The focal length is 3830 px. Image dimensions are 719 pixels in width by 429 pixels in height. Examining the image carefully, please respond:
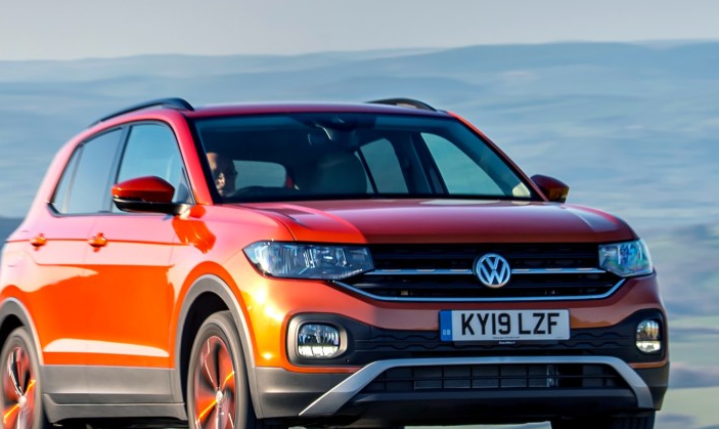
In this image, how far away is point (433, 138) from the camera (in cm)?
2029

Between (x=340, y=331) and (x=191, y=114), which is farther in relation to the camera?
(x=191, y=114)

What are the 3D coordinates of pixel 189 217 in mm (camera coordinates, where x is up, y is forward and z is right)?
(-14, 18070, -800)

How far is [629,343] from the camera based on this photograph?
56.5ft

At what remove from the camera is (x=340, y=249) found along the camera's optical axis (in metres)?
16.6

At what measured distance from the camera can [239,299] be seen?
16.9 metres

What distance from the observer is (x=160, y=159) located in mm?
19681

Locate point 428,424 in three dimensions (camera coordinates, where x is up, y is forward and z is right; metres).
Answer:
(-0.92, 16.75, 0.30)

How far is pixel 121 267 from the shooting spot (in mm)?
19084

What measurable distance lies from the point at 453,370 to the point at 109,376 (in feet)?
10.4

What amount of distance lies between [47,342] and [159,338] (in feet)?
8.50

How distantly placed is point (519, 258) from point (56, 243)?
4.73m

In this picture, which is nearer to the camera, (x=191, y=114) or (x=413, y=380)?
(x=413, y=380)

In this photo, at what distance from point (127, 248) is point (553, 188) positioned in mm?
2227

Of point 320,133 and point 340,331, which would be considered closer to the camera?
point 340,331

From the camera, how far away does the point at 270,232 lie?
16.8m

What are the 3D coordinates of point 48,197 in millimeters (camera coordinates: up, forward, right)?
(101, 22332, -1811)

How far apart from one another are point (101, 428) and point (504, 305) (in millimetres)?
4327

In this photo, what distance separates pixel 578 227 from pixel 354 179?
6.68ft

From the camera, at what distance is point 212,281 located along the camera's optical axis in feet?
56.6

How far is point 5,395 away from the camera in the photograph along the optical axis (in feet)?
73.8
